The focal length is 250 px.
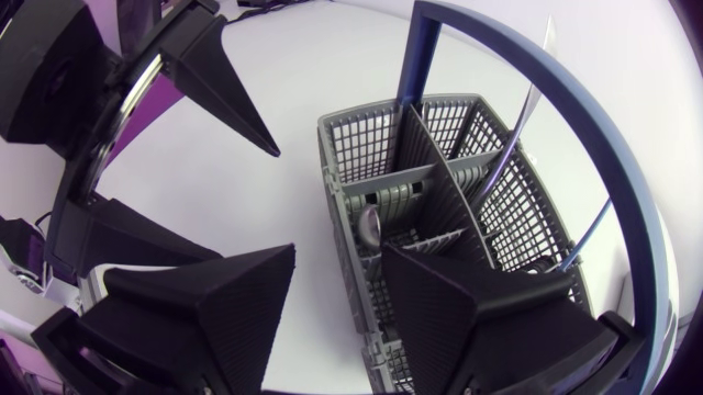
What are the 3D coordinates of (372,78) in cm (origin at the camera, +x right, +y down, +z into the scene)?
(5.4, -18.2, 39.8)

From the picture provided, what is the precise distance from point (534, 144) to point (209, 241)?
483 mm

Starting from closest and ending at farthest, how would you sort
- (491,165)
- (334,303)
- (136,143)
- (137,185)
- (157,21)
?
(491,165) < (334,303) < (137,185) < (136,143) < (157,21)

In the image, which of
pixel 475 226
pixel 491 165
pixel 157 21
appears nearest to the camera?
pixel 475 226

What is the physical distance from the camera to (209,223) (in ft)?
0.893

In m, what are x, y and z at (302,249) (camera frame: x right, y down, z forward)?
(-0.040, 0.067, 0.251)

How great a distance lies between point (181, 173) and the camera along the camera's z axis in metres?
0.317

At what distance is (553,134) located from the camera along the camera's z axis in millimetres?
318

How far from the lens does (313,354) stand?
193mm

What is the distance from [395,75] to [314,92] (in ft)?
0.479

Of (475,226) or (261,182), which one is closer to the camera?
(475,226)

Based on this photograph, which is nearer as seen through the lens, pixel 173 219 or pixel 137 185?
pixel 173 219

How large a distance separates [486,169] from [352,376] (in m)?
0.219

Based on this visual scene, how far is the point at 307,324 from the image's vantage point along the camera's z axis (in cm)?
21.0

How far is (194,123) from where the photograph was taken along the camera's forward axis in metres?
0.375

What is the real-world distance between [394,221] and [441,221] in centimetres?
4.0

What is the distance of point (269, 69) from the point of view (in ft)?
1.440

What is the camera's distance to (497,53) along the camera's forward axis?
6.9 cm

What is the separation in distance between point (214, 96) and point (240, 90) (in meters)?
0.013

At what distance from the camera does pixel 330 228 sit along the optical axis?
26.2 centimetres

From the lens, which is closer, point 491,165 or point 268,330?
point 268,330

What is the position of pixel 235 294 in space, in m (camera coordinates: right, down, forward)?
(-0.030, 0.031, 0.061)

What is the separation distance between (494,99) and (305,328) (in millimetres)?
446
